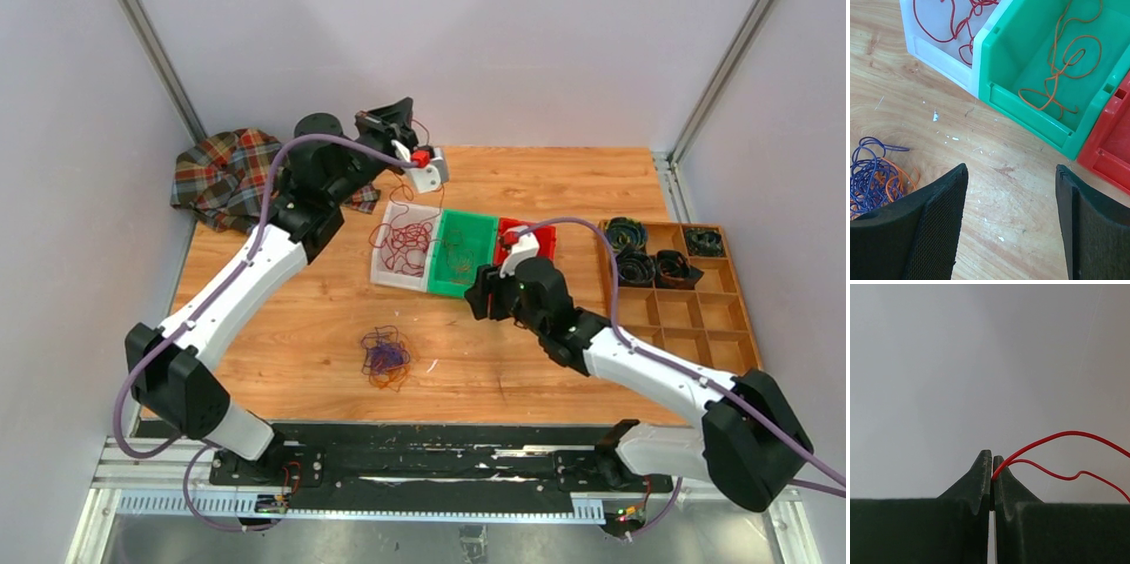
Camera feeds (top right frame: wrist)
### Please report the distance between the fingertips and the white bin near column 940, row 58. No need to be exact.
About 19 centimetres

